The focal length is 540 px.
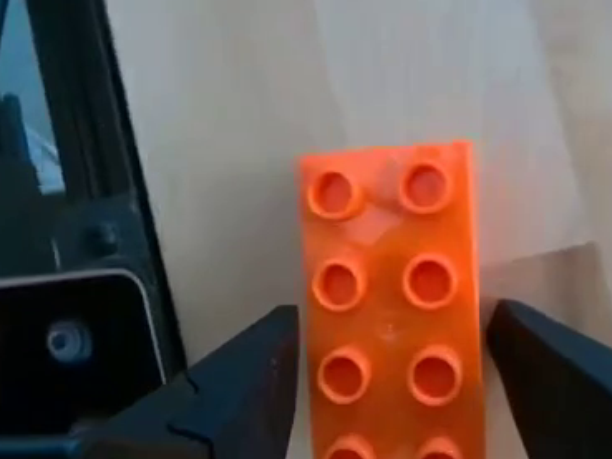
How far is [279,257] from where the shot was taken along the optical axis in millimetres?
110

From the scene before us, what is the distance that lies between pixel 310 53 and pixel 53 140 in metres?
0.059

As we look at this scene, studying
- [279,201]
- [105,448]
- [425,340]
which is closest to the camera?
[105,448]

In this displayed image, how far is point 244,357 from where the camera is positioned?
81 millimetres

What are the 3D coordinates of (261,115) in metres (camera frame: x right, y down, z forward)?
(-0.009, -0.023, 0.110)

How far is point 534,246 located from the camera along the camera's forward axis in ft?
0.312

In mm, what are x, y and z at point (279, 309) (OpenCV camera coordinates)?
(-5, 15, 102)

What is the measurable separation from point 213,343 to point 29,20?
0.266 feet

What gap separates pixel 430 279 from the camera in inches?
3.35

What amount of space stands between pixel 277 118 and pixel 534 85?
0.050 metres

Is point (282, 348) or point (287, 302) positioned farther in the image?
point (287, 302)

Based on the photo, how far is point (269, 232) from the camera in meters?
0.110

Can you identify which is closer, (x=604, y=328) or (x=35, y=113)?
(x=604, y=328)

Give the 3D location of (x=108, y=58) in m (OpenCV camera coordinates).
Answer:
(-0.042, -0.037, 0.120)

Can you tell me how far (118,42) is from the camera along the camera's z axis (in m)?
0.119

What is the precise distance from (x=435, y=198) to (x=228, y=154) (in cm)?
4.7

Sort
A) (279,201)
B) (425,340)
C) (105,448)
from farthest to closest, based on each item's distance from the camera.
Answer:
(279,201) > (425,340) > (105,448)

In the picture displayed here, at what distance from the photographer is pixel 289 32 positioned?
0.355ft

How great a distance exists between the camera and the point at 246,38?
111 mm

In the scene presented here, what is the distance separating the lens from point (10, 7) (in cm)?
12.3
